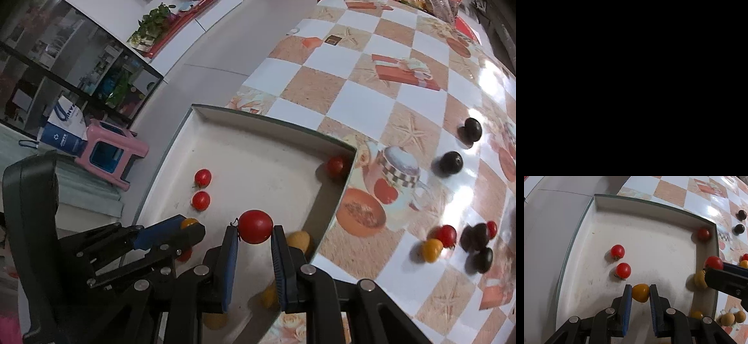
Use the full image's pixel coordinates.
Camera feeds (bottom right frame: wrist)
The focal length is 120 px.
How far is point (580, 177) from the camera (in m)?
0.921
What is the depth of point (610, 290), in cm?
15.5
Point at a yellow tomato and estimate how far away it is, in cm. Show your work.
Location: (640, 292)
Edges: (640, 283), (640, 303)
Apparent span = 303 − 283 = 20 px
Actual span ≈ 2.0 cm
Depth = focal length × actual span / apparent span = 120 × 2.0 / 20 = 12.0 cm
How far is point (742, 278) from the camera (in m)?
0.068
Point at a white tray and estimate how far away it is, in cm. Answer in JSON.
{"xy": [649, 206], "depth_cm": 17.1}
